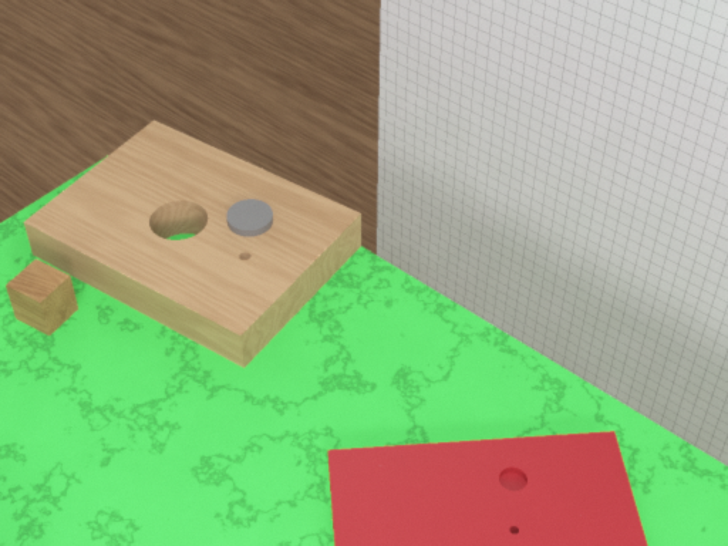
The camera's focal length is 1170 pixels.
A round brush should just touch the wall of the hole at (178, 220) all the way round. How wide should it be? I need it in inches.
1.8
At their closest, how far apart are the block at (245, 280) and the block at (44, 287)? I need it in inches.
1.0
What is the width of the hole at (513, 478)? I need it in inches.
0.8
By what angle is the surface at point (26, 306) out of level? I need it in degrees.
90
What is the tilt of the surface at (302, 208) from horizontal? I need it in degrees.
0
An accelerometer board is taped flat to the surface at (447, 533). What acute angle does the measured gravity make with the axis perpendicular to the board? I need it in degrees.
0
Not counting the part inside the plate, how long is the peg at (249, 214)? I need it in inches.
0.3
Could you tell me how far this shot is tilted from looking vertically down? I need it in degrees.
45
